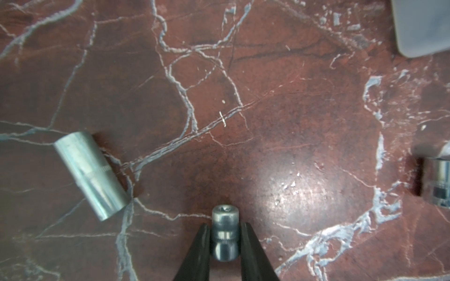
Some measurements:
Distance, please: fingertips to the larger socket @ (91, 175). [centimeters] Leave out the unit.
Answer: 8.1
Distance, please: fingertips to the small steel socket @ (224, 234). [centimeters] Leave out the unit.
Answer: 0.9
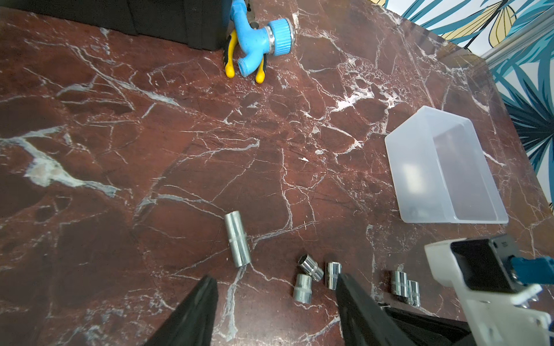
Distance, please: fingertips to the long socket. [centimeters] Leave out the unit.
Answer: 9.7
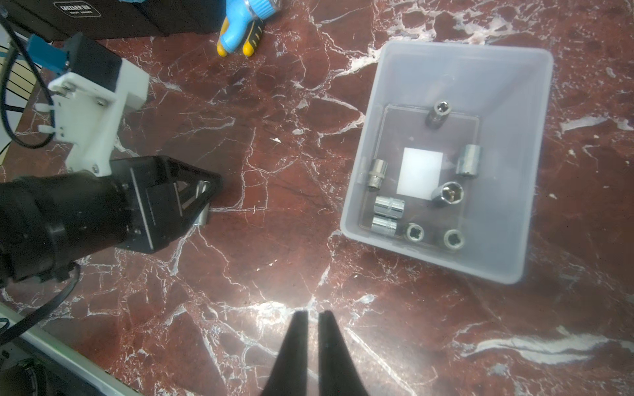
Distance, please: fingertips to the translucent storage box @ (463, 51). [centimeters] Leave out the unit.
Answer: 19.5
